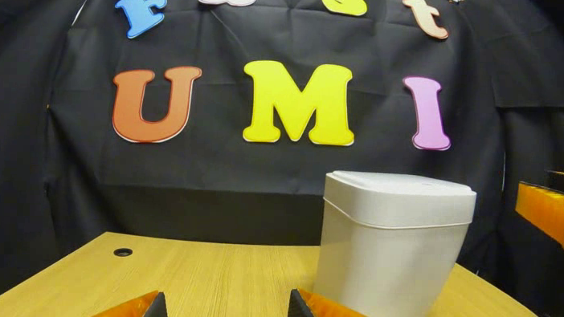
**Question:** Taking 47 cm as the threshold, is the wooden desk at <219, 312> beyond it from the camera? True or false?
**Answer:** False

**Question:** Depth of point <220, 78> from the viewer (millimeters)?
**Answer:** It's 721 mm away.

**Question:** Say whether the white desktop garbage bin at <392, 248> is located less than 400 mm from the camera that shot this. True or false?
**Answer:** True

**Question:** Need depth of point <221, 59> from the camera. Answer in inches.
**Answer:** Close to 28.6 in.

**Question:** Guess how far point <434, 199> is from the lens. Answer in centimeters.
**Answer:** About 24.5 cm.

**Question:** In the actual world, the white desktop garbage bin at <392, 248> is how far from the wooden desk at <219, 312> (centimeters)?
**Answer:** Close to 30.2 cm.

